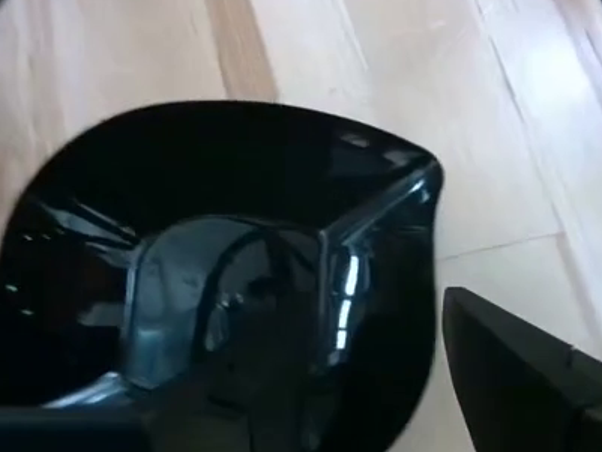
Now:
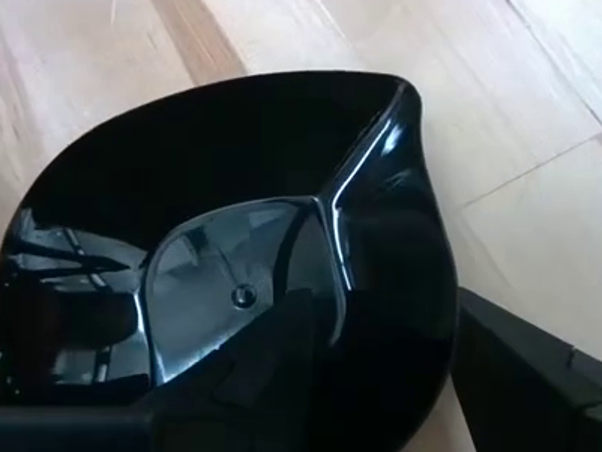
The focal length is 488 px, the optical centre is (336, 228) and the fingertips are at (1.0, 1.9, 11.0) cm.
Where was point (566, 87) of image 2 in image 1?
[542, 187]
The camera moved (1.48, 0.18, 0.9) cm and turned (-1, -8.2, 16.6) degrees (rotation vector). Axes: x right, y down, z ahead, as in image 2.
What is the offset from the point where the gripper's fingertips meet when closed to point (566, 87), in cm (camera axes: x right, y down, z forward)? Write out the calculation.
In image 1: (542, 187)
Lens distortion: small
Without the rotation = (542, 187) rotated by (1, 8.2, -16.6) degrees = (606, 103)
Parallax in x = 606 - 566 = 40 px
Pixels from centre = 606 - 336 = 270 px
Depth = (focal length · move right - pixels from centre · move ahead) / parallax = (488 · 1.48 - 270 · 0.9) / 40 = (722.24 - 243) / 40 = 479.24 / 40 = 12.0 cm
Right of the camera = (x - centre x) · depth / focal length = (566 - 336) · 12.0 / 488 = 5.7 cm
Down from the camera = (y - centre y) · depth / focal length = (87 - 228) · 12.0 / 488 = -3.5 cm
Offset = (right, down, depth) - fingertips = (5.7, -3.5, 12.0) - (1.0, 1.9, 11.0) = (4.7, -5.4, 1.0) cm
Would closing now pinch that exact spot? no
